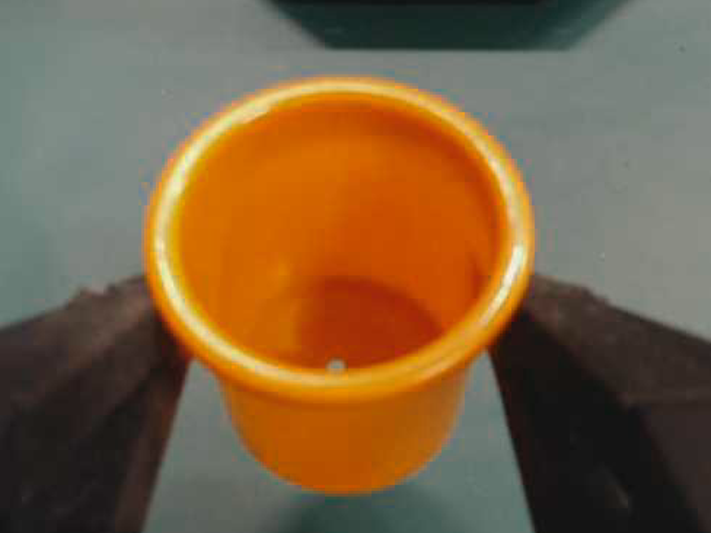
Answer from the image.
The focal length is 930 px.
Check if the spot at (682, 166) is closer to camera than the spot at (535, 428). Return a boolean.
False
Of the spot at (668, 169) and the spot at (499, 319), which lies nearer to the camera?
The spot at (499, 319).
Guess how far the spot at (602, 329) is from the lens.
Approximately 12.0cm.
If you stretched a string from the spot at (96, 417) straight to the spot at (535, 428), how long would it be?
Approximately 5.7cm.
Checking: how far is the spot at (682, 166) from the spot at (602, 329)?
Approximately 13.5cm.
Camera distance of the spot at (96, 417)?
Approximately 11.3cm.
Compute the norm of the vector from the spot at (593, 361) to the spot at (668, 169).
Approximately 14.2cm.
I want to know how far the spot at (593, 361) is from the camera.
Approximately 11.2cm.
